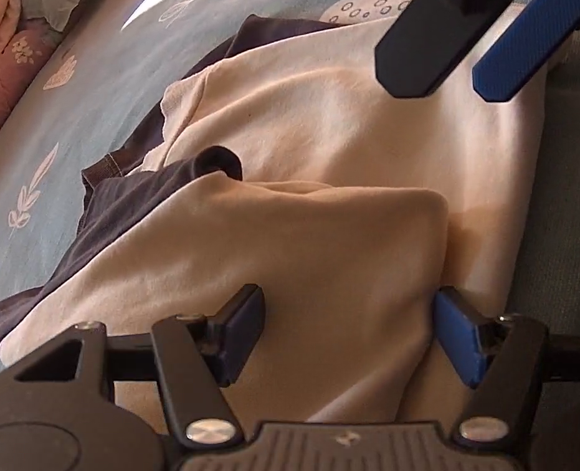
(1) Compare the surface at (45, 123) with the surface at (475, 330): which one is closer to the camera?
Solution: the surface at (475, 330)
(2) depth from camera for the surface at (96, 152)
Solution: about 40.8 cm
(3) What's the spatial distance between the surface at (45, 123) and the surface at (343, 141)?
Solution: about 52.6 cm
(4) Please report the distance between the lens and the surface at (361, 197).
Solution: about 15.7 cm
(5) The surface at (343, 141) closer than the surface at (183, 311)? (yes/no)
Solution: no
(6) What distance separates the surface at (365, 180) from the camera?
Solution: about 19.2 cm
